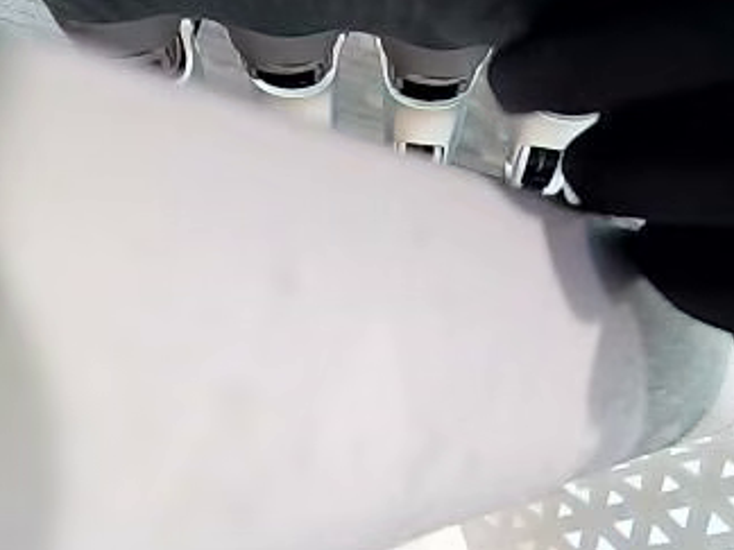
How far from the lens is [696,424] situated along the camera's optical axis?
0.091 metres

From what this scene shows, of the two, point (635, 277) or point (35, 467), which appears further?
point (635, 277)

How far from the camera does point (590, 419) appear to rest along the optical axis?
0.076m

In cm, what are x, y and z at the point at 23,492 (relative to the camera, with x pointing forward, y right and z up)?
(4.6, -2.2, -1.4)

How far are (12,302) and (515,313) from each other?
0.045 m

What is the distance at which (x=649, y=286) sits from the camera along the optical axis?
0.254 feet

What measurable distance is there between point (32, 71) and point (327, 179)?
0.075 feet

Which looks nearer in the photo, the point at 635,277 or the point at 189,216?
the point at 189,216

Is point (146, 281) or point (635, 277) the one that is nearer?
point (146, 281)

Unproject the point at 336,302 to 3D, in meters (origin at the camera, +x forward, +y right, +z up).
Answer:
(0.059, -0.002, -0.003)

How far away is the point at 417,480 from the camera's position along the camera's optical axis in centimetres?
6.3

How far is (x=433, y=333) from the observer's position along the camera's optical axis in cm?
6.1

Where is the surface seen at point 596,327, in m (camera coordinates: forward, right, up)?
(0.077, 0.027, -0.006)

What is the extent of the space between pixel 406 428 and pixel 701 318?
31 millimetres

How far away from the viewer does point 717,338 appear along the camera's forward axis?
0.081 m

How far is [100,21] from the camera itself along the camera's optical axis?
93 millimetres

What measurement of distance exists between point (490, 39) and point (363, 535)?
0.047m

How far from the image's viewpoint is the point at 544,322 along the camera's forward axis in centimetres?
7.3

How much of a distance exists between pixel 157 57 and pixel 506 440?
0.245ft

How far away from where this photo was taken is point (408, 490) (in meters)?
0.063
